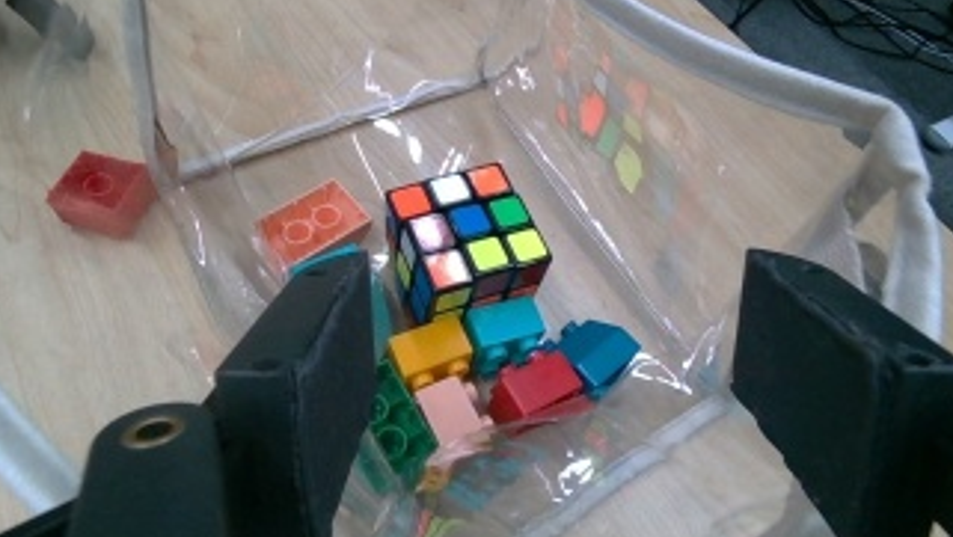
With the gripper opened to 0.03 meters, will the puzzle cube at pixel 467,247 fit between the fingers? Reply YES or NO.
NO
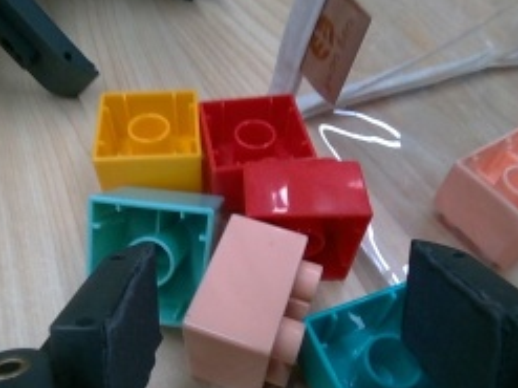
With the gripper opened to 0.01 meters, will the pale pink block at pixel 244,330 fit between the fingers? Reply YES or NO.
NO
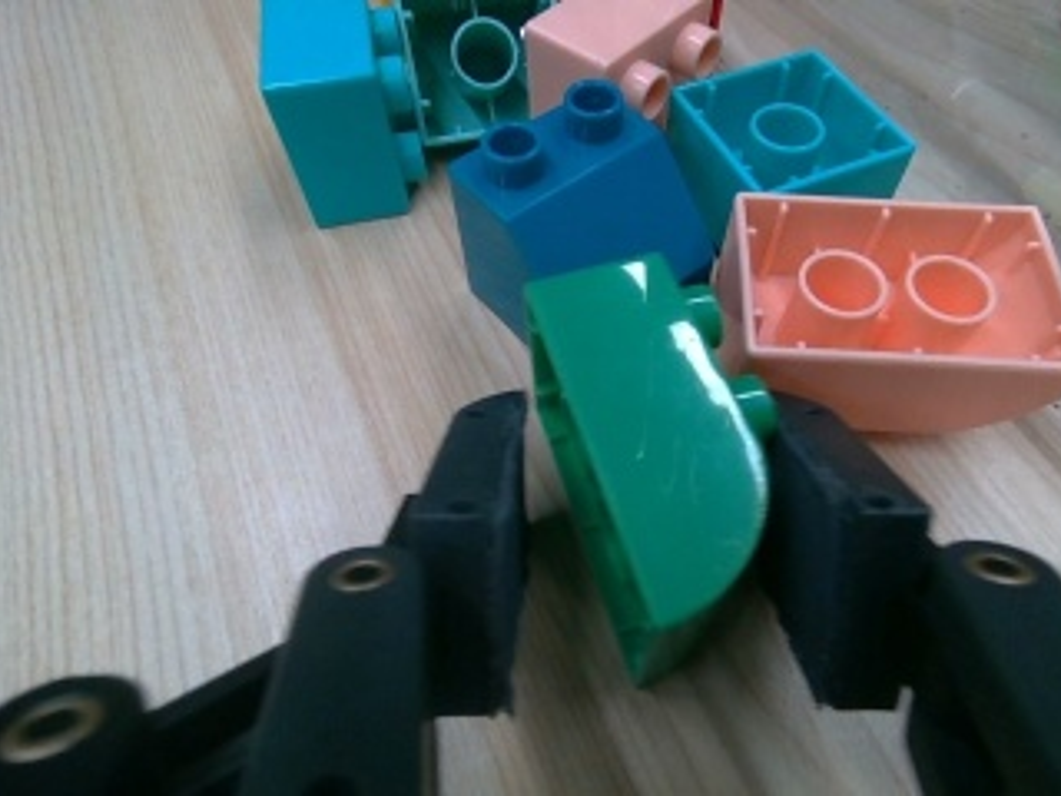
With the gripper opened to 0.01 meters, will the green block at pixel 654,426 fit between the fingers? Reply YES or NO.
NO
